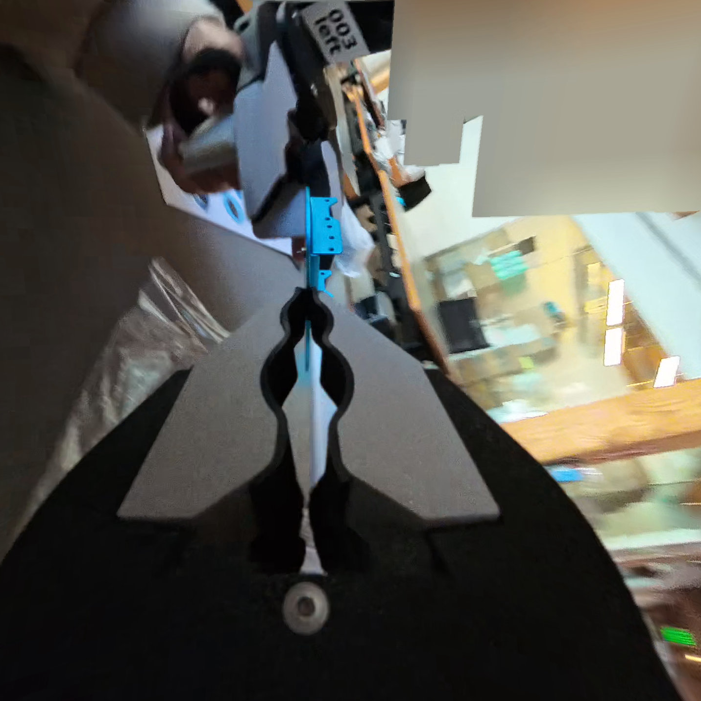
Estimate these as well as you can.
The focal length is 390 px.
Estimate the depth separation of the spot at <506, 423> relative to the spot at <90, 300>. In this image, the spot at <506, 423> is behind the spot at <90, 300> by roughly 245 cm.
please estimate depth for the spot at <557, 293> The range from the camera to the spot at <557, 293> is 484 cm.
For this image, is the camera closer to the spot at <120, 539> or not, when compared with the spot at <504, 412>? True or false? True
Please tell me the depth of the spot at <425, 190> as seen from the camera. In camera coordinates, the spot at <425, 190> has a depth of 411 cm.
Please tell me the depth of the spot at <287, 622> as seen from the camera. Seen from the camera, the spot at <287, 622> lies at a depth of 5 cm.
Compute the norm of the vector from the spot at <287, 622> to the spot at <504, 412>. The spot at <287, 622> and the spot at <504, 412> sit about 466 cm from each other.
